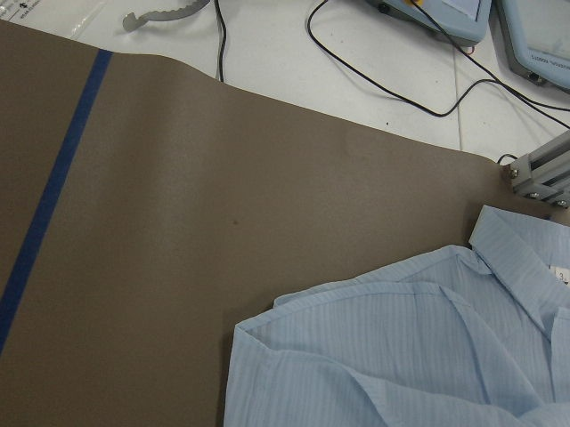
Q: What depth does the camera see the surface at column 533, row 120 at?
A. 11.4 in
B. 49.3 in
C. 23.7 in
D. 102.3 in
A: C.
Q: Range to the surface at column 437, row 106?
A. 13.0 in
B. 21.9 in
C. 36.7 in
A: B.
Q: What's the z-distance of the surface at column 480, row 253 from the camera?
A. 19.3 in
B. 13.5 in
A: B.
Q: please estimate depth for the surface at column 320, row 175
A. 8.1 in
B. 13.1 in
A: B.
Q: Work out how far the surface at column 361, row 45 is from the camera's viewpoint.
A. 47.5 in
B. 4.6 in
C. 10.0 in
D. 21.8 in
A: D.
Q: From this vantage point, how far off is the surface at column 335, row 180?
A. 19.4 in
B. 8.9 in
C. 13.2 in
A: C.
